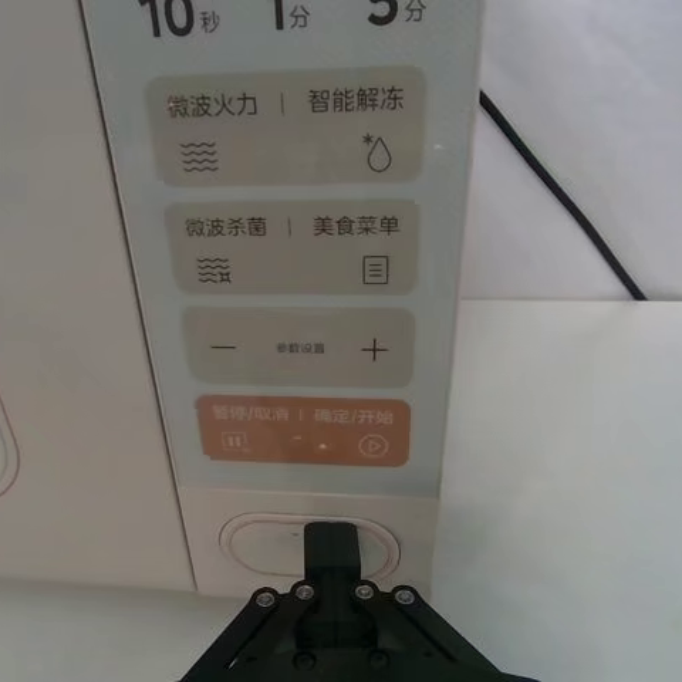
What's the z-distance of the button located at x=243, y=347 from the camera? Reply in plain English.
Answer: The depth is 0.141 meters.
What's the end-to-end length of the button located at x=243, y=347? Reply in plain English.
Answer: 0.057 meters, roughly.
